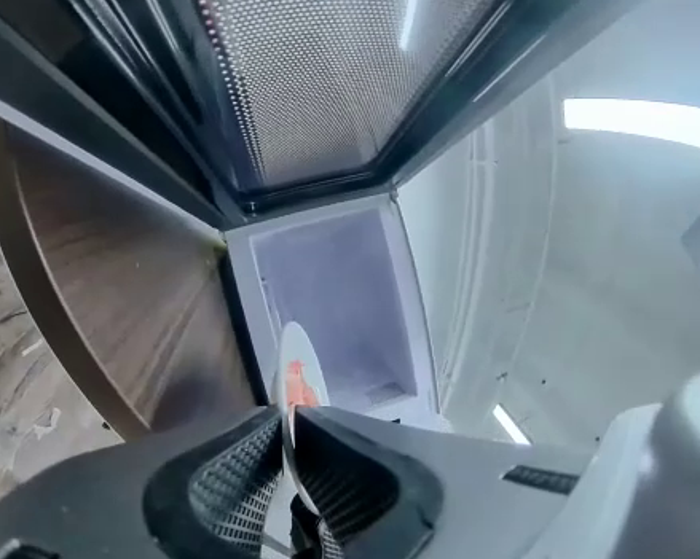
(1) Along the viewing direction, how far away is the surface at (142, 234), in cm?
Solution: About 11.6 centimetres.
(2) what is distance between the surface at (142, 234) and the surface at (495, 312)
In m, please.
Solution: About 3.415 metres.
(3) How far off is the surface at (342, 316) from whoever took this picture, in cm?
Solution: About 53.9 centimetres.
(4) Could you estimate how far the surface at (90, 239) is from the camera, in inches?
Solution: About 2.7 inches.
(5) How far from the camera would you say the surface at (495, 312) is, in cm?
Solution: About 289.4 centimetres.
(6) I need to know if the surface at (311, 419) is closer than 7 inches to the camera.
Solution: Yes.
